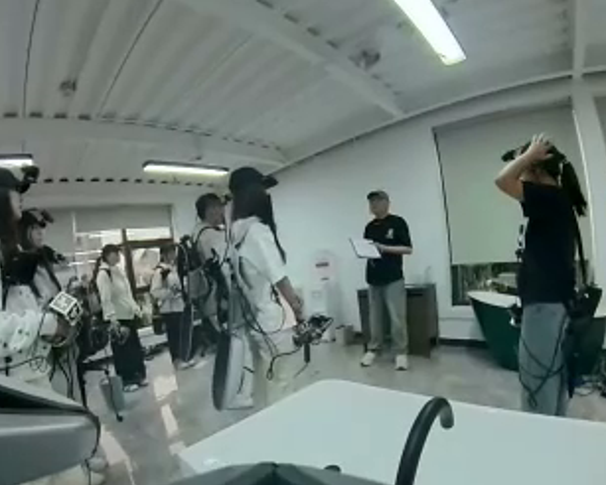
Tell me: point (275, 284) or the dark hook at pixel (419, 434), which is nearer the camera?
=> dark hook at pixel (419, 434)
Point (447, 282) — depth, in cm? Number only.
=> 315
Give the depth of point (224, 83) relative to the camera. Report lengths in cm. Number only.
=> 257
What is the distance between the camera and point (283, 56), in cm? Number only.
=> 236
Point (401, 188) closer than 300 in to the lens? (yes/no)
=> Yes.
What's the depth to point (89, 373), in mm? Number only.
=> 3005
